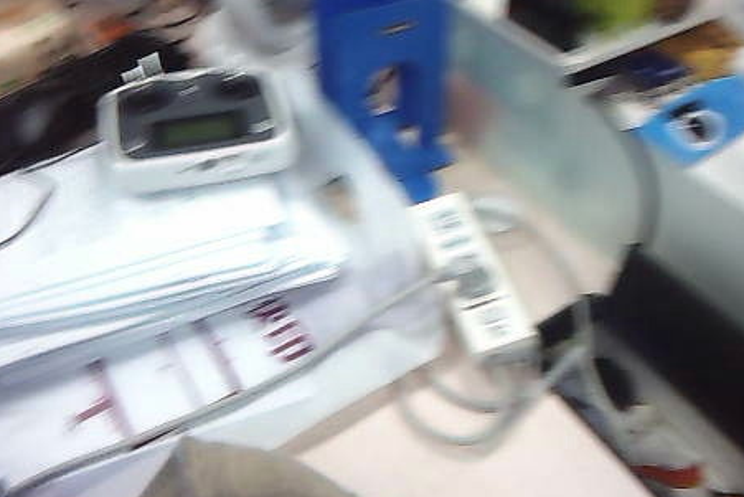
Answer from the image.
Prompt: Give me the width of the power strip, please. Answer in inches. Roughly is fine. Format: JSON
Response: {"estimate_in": 2}

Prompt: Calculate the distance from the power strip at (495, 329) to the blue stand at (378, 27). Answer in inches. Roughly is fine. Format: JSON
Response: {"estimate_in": 12}

